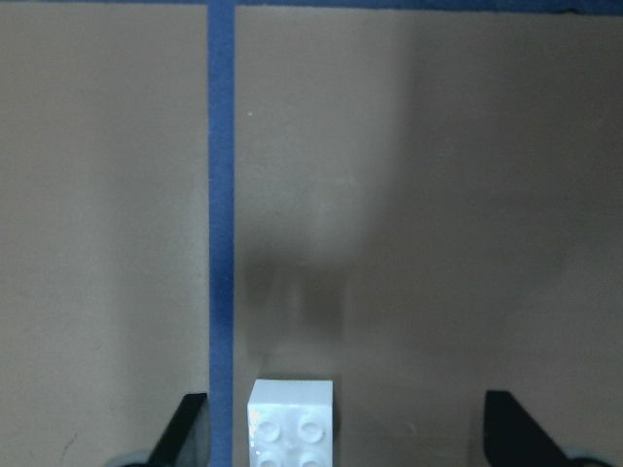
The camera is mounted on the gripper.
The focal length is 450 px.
**Determine whether the block at 289,424 is located at a distance greater than 0.08 meters from the camera. Answer in JSON.**
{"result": true}

**If you measured straight from the spot at 238,266 to the block at 289,424 with a ruler, what would you get? Use meters. Answer in JSON.**
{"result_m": 0.064}

**Would you say the spot at 94,107 or the spot at 543,445 is farther from the camera? Answer in JSON.**
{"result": "spot at 94,107"}

**Depth of the spot at 285,373 from the viewer? Use meters. Answer in JSON.**
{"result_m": 0.189}

**Estimate the distance between the camera and the spot at 220,413. Use meters. Answer in JSON.**
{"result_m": 0.195}

